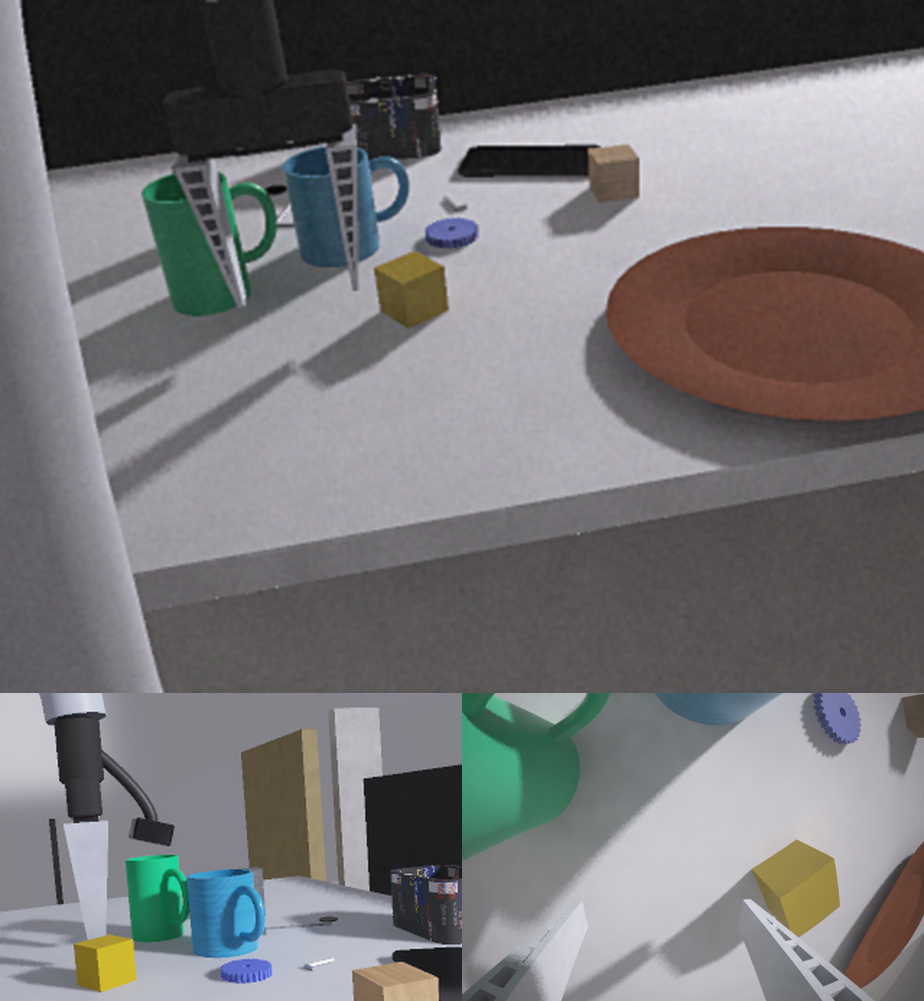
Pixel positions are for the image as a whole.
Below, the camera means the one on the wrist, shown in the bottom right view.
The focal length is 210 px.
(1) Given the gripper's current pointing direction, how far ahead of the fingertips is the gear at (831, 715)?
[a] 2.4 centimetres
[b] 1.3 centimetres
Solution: [a]
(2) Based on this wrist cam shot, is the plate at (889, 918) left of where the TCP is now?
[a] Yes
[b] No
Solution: [b]
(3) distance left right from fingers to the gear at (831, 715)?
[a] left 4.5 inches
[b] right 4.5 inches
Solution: [b]
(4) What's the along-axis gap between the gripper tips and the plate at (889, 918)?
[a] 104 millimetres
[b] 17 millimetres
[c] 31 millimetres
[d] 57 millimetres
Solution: [c]
